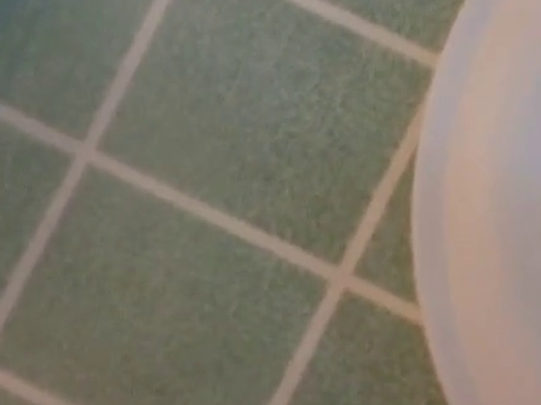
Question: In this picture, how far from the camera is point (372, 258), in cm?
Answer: 17.8 cm

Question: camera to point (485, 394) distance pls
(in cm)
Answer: 14.5 cm

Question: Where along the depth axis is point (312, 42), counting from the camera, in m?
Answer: 0.185 m

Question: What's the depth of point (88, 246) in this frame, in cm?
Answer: 18.7 cm

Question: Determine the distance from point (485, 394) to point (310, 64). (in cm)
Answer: 6.7 cm

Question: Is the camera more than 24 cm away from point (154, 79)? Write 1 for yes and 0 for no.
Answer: 0

